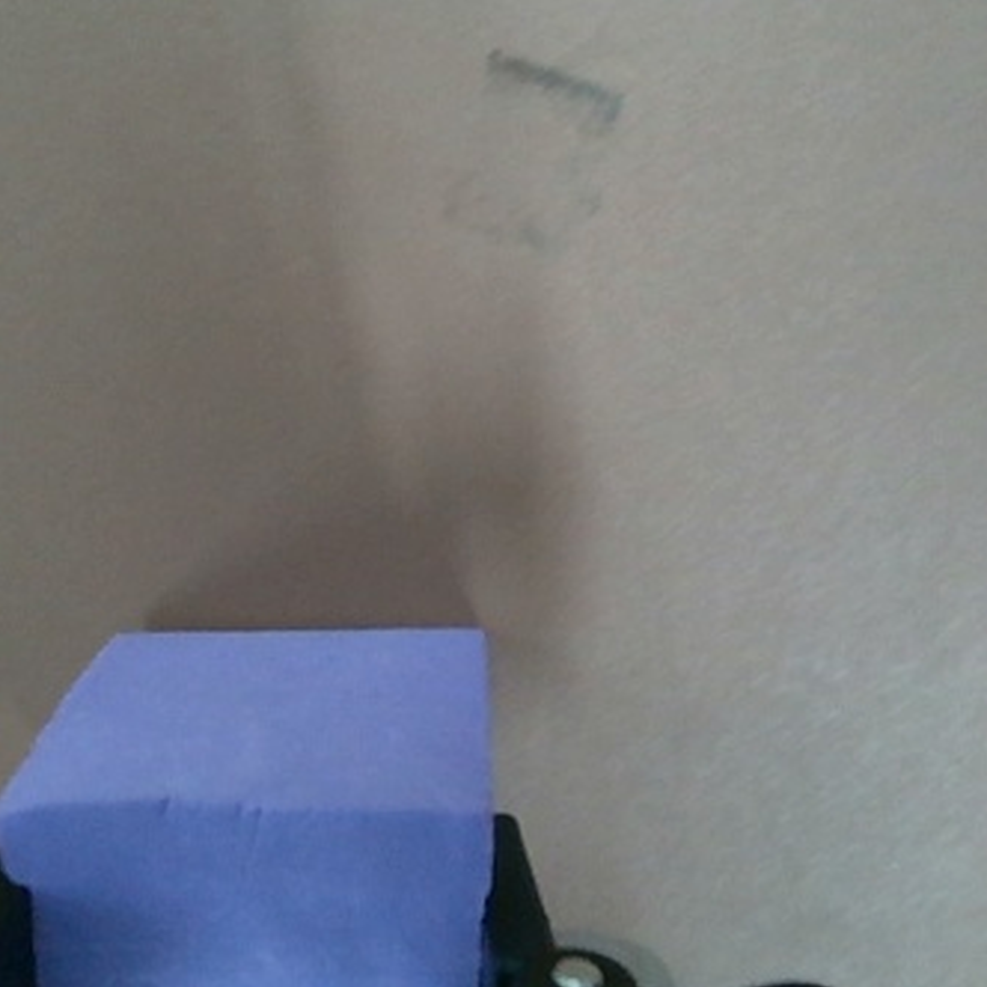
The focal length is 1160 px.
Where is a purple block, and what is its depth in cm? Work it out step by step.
Location: (248, 830)
Edge pixels: (37, 905), (483, 905)
Size in the image = 483 - 37 = 446 px
True size ≈ 5.2 cm
Depth = focal length · true size / size in the image = 1160 · 5.2 / 446 = 13.5 cm
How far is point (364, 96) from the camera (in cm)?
16.8
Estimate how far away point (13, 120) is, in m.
0.176
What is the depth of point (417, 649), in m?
0.172
